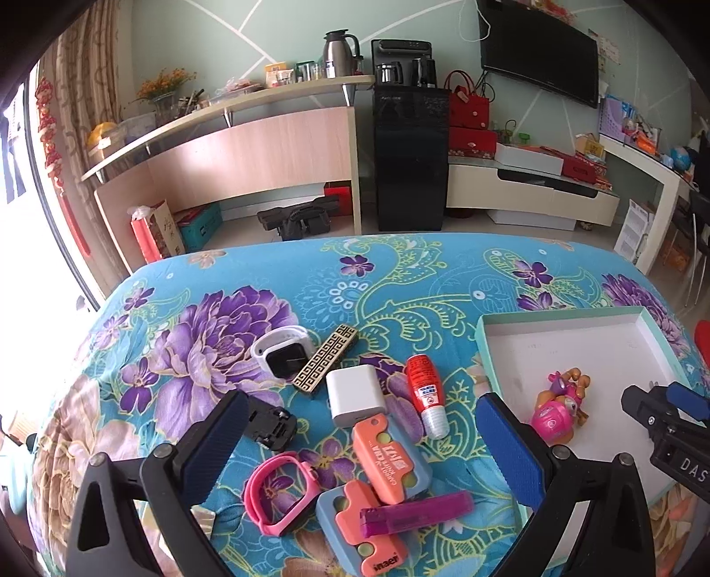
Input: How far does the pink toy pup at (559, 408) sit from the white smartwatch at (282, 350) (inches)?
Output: Roughly 9.2 in.
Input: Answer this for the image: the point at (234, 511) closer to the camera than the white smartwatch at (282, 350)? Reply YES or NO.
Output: YES.
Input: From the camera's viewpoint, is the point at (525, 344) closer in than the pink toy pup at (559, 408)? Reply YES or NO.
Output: NO.
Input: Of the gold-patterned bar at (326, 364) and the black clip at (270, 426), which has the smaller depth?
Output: The black clip.
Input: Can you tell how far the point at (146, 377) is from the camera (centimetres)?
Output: Roughly 23.4 cm.
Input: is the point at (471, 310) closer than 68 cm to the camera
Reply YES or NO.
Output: YES.
